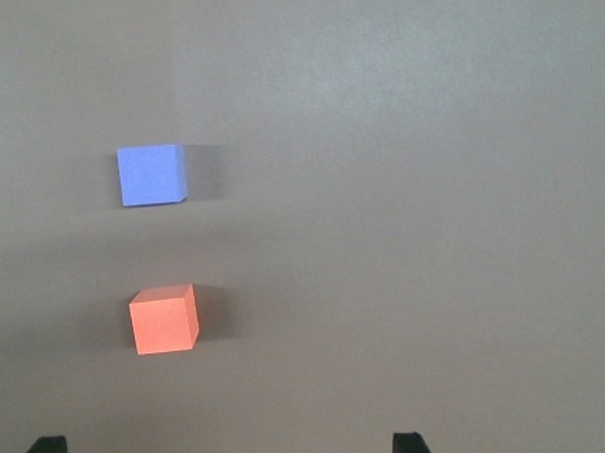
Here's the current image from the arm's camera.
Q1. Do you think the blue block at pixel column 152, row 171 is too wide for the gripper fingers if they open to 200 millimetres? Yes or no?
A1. No

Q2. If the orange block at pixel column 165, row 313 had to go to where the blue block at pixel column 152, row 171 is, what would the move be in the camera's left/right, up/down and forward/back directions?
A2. Left 7 millimetres / up 152 millimetres / back 32 millimetres

